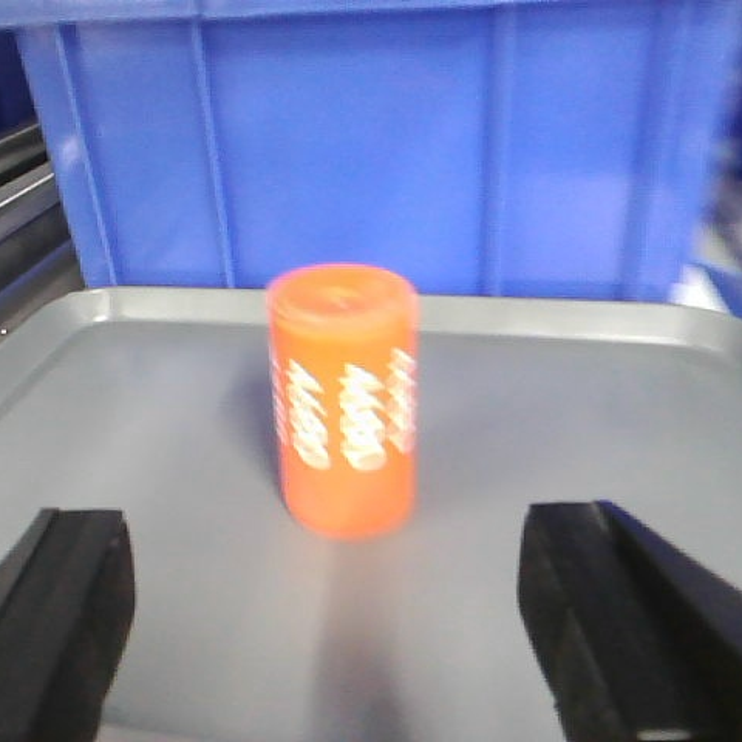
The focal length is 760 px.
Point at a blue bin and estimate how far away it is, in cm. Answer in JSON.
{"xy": [439, 141], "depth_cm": 36.0}
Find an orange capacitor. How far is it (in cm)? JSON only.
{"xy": [343, 401], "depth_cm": 23.7}
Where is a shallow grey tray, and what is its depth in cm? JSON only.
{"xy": [132, 401], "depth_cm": 34.8}
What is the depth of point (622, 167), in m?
0.354
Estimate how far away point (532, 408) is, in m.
0.327
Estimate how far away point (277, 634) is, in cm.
23.0
